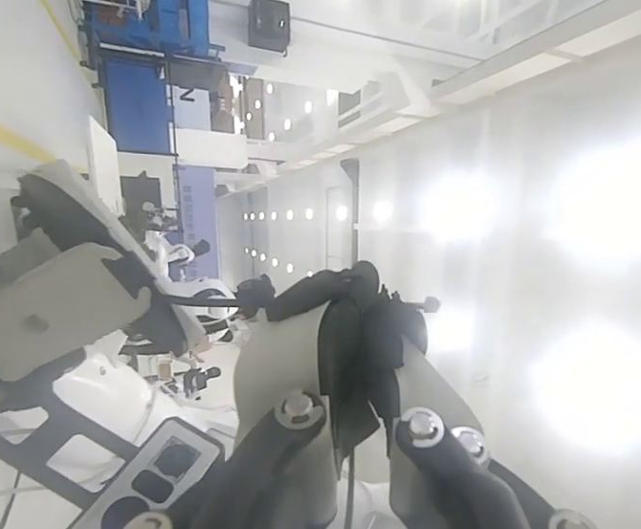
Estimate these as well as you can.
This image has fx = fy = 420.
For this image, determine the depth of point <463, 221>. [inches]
Around 139.4in.
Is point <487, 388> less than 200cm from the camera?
No.
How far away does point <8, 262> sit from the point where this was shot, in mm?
Around 176mm.
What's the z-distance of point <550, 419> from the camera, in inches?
102.2in.
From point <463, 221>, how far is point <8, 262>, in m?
They're about 3.640m apart.
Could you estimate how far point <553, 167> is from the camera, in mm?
Around 2685mm.
